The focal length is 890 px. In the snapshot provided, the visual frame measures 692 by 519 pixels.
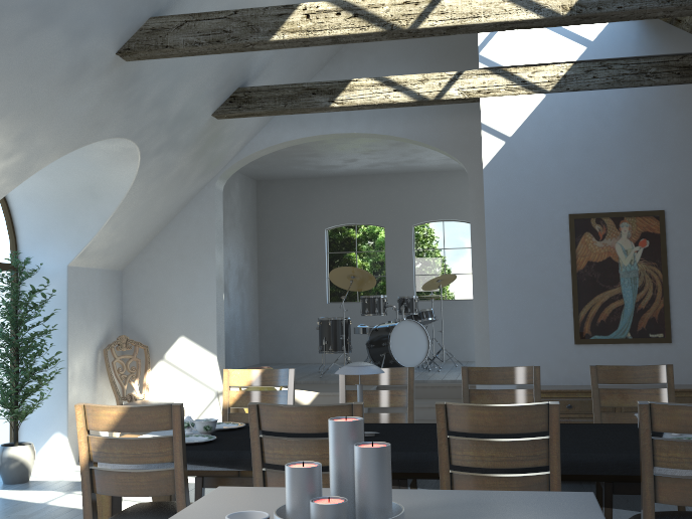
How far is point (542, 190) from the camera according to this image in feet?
23.9

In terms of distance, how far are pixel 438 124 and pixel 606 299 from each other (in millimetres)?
2569

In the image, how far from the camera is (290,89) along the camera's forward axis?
7.72m

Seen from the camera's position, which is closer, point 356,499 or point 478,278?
point 356,499

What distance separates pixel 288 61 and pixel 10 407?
12.7ft

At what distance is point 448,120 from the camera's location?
8728 mm

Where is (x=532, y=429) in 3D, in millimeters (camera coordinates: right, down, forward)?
(699, 638, 3376)

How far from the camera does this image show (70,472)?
780 centimetres

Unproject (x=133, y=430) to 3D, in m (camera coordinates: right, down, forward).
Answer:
(-0.87, 0.70, 3.64)

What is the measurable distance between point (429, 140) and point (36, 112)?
414cm

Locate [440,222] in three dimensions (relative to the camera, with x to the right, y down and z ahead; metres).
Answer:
(1.47, -0.58, 13.96)

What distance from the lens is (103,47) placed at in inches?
226

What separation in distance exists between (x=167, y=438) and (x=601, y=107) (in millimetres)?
4956

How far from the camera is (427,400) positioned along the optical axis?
9.99 metres

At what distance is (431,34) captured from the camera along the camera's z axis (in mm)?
5678

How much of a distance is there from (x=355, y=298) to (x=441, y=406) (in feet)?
35.1

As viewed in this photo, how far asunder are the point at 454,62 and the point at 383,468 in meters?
7.21

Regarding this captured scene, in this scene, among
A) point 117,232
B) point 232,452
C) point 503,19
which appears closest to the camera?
point 232,452

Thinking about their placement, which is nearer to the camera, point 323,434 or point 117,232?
point 323,434

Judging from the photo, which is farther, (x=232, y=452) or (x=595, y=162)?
(x=595, y=162)

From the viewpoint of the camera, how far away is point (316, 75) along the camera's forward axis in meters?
8.98

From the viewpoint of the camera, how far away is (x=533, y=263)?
7.27 meters

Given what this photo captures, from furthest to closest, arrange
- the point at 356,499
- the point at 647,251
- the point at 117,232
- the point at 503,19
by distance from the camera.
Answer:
the point at 117,232, the point at 647,251, the point at 503,19, the point at 356,499
